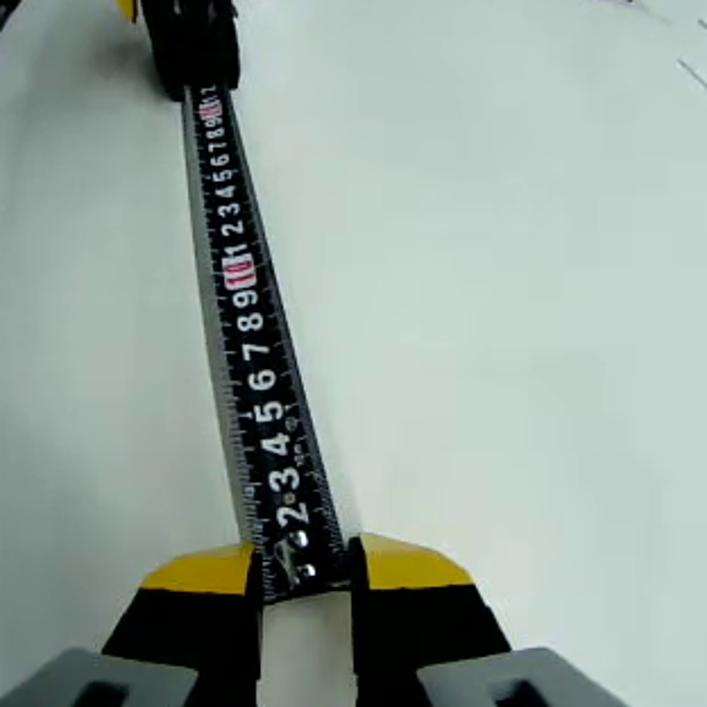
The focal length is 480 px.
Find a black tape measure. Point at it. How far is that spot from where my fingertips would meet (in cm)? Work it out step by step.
Where the fingertips would meet: at (307, 539), depth ≈ 12.5 cm
Black tape measure: at (277, 470), depth ≈ 12.5 cm
Forward = object depth - fingertip depth = 12.5 - 12.5 = 0.0 cm
Right of the fingertips ≈ -0.8 cm
Down from the fingertips ≈ -2.1 cm
Straight-line distance = √(forward² + right² + down²) = √(0.0² + (-0.8)² + (-2.1)²) = 2.2 cm
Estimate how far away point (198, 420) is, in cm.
14.9
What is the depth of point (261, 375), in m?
0.140
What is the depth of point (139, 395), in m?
0.154
